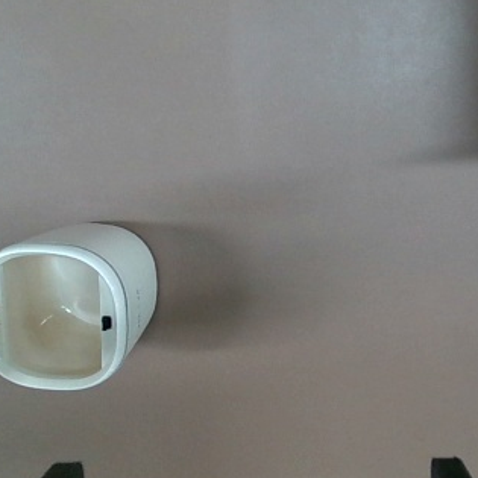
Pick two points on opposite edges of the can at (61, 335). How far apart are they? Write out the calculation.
Physical span ≈ 13.5 cm
Edge pixels: (35, 238), (76, 389)
Span in pixels = √((76 - 35)² + (389 - 238)²) = 156 px
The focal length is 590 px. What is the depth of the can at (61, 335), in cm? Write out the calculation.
Distance = focal length · physical span / span in pixels = 590 · 13.5 / 156 = 51.1 cm
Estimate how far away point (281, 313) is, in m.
0.630
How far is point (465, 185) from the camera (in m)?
0.590
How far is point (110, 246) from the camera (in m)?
0.533
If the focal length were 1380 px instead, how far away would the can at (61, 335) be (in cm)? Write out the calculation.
Distance = focal length · physical span / span in pixels = 1380 · 13.5 / 156 = 119.4 cm
